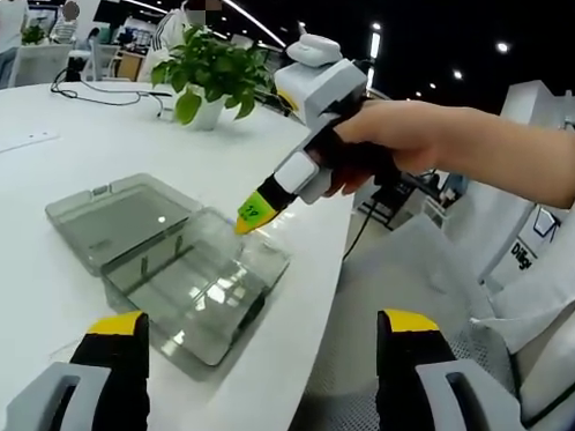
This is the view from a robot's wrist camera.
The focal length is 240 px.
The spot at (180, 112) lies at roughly 0.560 m from the camera.
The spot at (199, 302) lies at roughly 0.216 m from the camera.
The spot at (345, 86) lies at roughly 0.177 m from the camera.
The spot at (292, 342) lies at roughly 0.229 m from the camera.
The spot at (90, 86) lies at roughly 0.625 m from the camera.
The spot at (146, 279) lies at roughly 0.202 m from the camera.
